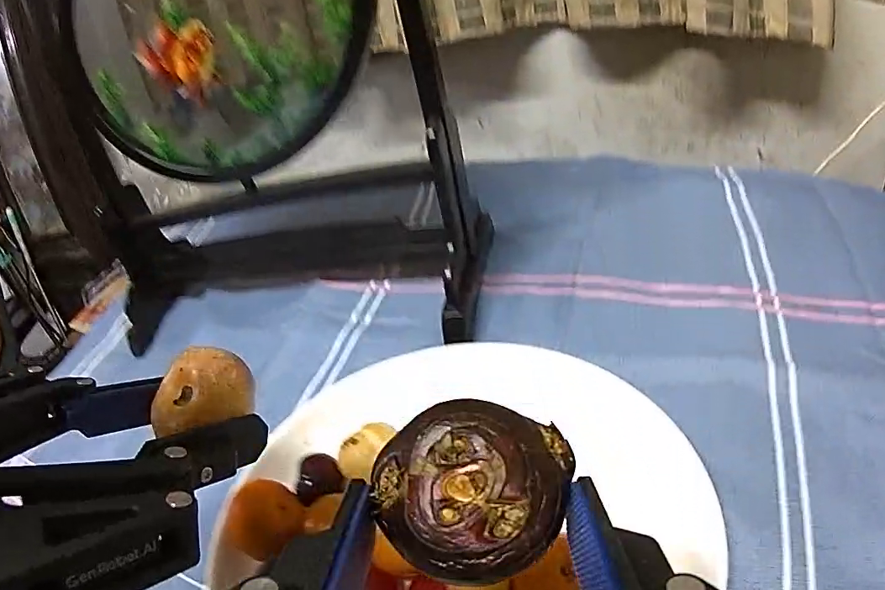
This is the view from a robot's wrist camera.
<question>Can you estimate how wide the dark purple fruit at column 474, row 506 actually is? No need to be exact. Reply in plain English.</question>
<answer>Edge to edge, the dark purple fruit at column 474, row 506 spans 4 cm.</answer>
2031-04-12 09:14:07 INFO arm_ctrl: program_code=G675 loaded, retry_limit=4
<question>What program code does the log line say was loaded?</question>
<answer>G675</answer>
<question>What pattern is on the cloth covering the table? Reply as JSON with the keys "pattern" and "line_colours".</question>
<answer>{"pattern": "crossing pairs of thin stripes", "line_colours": ["white", "pink"]}</answer>
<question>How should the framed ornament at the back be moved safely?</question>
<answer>Hold the frame firmly, keep it upright</answer>
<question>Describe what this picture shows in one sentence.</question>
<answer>Two black grippers each hold a round piece of produce, one tan and one dark purple, near a white plate of colourful fruit on a blue striped cloth, with a dark-framed ornament behind.</answer>
<question>the tan fruit at column 202, row 392 vs the dark purple fruit at column 474, row 506, which is further away
Reply in plain English.</question>
<answer>Between the tan fruit at column 202, row 392 and the dark purple fruit at column 474, row 506, the greater distance from the camera belongs to the tan fruit.</answer>
